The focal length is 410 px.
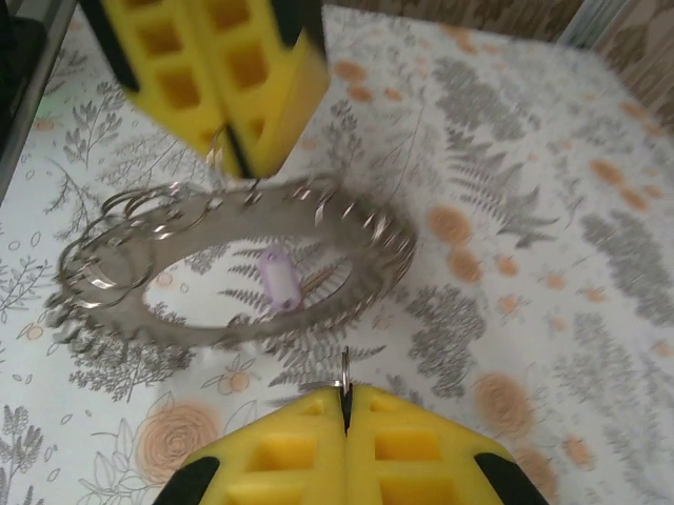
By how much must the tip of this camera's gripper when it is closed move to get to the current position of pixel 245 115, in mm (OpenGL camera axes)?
(-26, 71, -13)

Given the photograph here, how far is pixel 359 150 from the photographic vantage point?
1.223 ft

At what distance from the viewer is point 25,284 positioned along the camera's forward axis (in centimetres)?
23.7

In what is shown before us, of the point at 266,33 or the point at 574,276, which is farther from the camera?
the point at 574,276

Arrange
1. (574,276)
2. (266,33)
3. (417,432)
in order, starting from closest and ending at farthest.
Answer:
1. (417,432)
2. (266,33)
3. (574,276)

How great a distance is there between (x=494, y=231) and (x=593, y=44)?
0.557m

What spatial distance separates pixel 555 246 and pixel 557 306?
6.5cm

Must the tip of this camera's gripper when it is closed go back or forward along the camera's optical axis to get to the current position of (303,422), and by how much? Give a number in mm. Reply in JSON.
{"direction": "back", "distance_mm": 19}

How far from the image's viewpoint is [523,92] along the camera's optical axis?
513 mm

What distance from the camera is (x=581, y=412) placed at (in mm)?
274

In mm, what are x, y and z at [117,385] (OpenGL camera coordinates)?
(-119, -71, -218)

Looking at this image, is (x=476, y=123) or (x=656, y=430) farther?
(x=476, y=123)

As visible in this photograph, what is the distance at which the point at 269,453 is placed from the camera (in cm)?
7.2

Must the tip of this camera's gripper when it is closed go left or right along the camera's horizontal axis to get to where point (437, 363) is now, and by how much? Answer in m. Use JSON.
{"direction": "right", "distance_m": 0.063}

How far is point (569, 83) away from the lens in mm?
558

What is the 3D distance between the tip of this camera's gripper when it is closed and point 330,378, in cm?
15.9

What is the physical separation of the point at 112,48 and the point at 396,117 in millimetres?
347

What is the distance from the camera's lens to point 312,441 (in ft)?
0.230

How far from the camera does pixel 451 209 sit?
14.06 inches

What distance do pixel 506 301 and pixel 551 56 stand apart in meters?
0.470

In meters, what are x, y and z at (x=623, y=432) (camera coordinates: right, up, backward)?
(0.190, -0.121, -0.272)

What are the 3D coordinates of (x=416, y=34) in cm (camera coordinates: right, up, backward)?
(10.0, 28.5, -53.3)

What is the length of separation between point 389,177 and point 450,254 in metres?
0.088

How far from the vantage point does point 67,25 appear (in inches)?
14.90

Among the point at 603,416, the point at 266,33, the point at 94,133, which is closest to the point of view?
the point at 266,33

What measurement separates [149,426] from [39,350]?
0.241 feet

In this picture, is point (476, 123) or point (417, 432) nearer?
point (417, 432)
